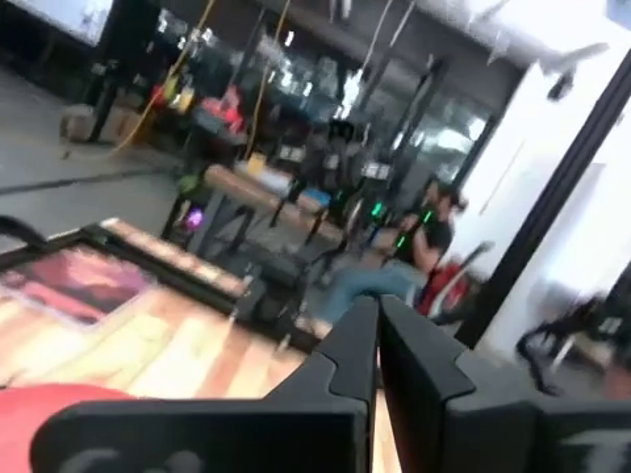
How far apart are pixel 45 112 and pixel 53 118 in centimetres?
22.2

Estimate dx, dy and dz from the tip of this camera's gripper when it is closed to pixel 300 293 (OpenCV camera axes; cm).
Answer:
(-4.4, 9.2, 72.7)

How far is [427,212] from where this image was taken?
8.755 ft

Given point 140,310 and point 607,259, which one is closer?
point 140,310

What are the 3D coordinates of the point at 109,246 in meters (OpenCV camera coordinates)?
(-0.386, 0.019, 0.819)

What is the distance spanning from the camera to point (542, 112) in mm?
4648

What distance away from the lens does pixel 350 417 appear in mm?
35

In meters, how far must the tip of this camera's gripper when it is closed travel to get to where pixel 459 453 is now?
0.06

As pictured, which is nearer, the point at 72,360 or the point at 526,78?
the point at 72,360

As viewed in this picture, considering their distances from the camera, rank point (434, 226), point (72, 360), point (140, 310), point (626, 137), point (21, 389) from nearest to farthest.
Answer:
point (21, 389)
point (72, 360)
point (140, 310)
point (434, 226)
point (626, 137)

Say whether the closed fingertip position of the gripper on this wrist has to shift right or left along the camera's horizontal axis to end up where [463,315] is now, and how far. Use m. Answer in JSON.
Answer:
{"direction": "right", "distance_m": 0.268}

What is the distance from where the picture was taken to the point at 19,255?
0.66 metres

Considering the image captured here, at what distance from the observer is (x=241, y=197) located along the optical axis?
7.145ft

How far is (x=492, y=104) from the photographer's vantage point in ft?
15.64

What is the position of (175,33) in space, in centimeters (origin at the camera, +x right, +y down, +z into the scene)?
(-140.2, -204.2, 435.1)

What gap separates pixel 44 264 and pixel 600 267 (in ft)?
15.97

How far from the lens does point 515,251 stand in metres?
0.77

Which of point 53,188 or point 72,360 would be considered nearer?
point 72,360

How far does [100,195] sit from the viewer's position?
11.298 ft

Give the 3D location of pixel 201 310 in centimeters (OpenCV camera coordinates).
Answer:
(-20.8, 13.7, 79.3)

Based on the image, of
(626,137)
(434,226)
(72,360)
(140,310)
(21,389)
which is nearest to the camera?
(21,389)

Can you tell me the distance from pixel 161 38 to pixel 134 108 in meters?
0.86

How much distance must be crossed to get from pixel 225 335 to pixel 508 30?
4931 mm

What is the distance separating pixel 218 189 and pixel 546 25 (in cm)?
382.4

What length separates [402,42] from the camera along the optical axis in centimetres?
465.5

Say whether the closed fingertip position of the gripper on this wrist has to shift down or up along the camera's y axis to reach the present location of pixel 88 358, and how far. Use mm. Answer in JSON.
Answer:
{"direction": "down", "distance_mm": 133}

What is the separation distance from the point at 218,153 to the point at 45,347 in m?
4.30
